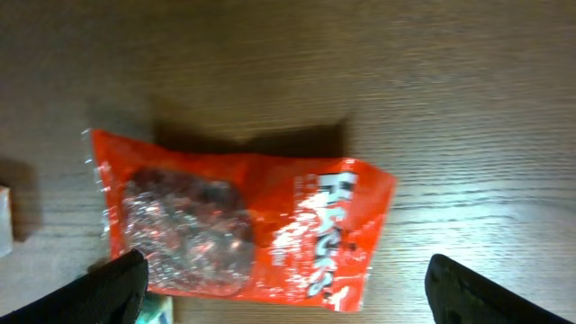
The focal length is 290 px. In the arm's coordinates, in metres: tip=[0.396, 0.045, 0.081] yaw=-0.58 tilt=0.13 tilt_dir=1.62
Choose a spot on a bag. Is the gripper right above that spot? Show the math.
Bag: at (253, 226)
Going straight down, the gripper lands at: (294, 192)
Error right in the picture ~ -0.021 m
Error up in the picture ~ -0.019 m
Picture right, in the arm's axes = (cos(yaw), sin(yaw)) = (cos(-0.58), sin(-0.58)) = (0.836, -0.548)
Picture up, in the arm's axes = (-sin(yaw), cos(yaw)) = (0.548, 0.836)
Move = error right * picture right + error up * picture up = -0.021 * (0.836, -0.548) + (-0.019) * (0.548, 0.836) = (-0.028, -0.004) m
New position = tip + move = (0.396, 0.045) + (-0.028, -0.004) = (0.368, 0.041) m
Length of the move = sqrt((-0.028)**2 + (-0.004)**2) = 0.028 m
Lined up (within 0.02 m)? 0.028 >= 0.02, so no
